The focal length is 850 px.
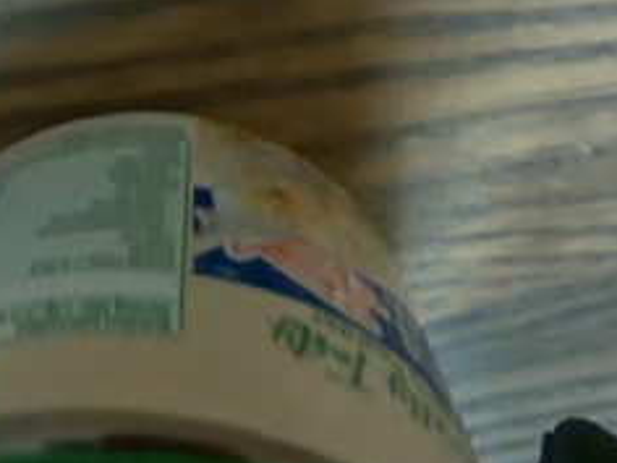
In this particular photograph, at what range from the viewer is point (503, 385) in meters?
0.13

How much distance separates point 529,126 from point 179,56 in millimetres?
45

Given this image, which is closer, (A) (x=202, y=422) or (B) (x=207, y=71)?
(A) (x=202, y=422)

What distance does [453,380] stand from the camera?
130mm

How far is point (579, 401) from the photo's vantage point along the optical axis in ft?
0.44

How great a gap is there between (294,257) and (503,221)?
4.7 cm

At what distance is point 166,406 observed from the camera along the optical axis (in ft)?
0.19

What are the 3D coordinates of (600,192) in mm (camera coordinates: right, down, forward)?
(37, -6, 118)

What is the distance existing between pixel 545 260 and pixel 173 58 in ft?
0.19

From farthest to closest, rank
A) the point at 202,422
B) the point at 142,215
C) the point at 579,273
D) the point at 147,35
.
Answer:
the point at 579,273 > the point at 147,35 > the point at 142,215 > the point at 202,422

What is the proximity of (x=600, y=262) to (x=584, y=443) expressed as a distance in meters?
0.04

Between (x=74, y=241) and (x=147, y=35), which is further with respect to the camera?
(x=147, y=35)

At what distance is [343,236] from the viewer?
3.75 inches

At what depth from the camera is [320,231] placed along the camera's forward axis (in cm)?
9.1

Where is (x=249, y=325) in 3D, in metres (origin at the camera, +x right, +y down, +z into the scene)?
(-0.005, 0.007, 0.068)

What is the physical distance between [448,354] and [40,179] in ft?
0.22

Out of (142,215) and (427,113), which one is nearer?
(142,215)

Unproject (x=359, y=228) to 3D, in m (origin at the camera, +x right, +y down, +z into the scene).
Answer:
(0.006, -0.001, 0.105)

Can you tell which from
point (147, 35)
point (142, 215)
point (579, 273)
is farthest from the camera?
point (579, 273)

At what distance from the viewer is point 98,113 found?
0.10m

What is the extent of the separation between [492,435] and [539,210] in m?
0.04

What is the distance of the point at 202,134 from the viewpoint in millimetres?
98

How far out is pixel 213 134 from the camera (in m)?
0.10
